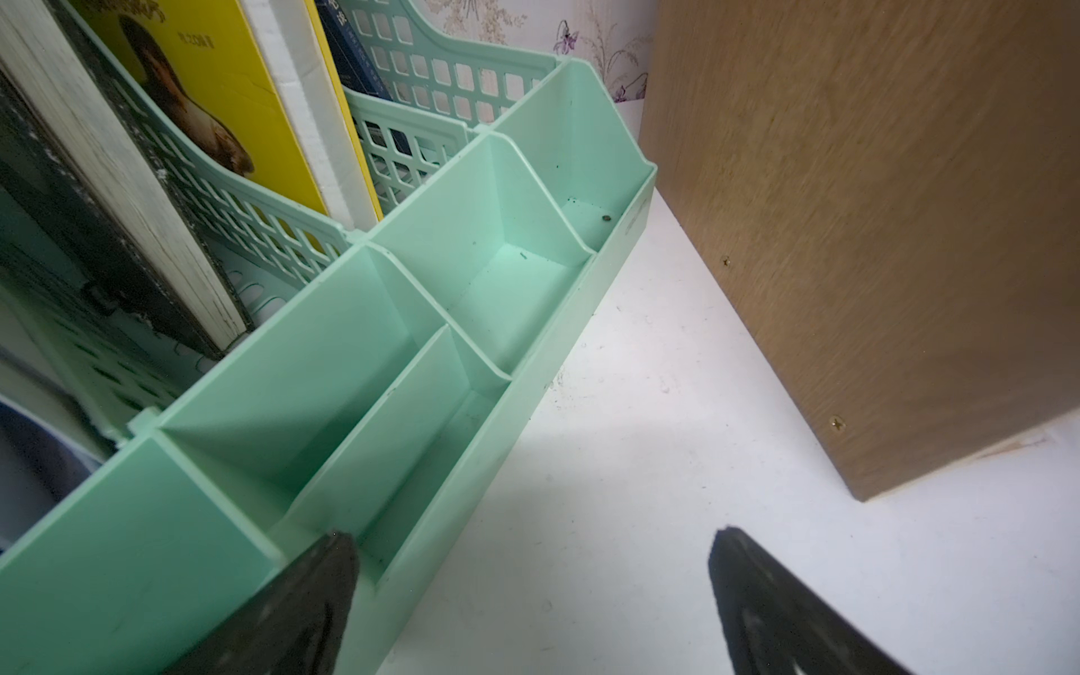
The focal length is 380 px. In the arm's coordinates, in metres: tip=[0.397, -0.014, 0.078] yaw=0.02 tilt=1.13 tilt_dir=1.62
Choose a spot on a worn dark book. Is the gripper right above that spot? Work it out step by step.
Worn dark book: at (84, 174)
Spot straight below the gripper: (547, 584)
Gap right in the image ≈ -0.178 m
Gap up in the image ≈ 0.124 m
Image right, in the arm's axes = (cos(yaw), sin(yaw)) = (cos(0.02), sin(0.02)) = (1.000, 0.020)
Image up, in the arm's axes = (-sin(yaw), cos(yaw)) = (-0.020, 1.000)
Move = gap right · image right + gap up · image up = -0.178 · (1.000, 0.020) + 0.124 · (-0.020, 1.000) = (-0.180, 0.120) m
New position = tip + move = (0.397, -0.014) + (-0.180, 0.120) = (0.217, 0.106) m
Length of the move = √((-0.180)² + 0.120²) = 0.216 m
Lined up (within 0.02 m)? 0.216 ≥ 0.02, so no
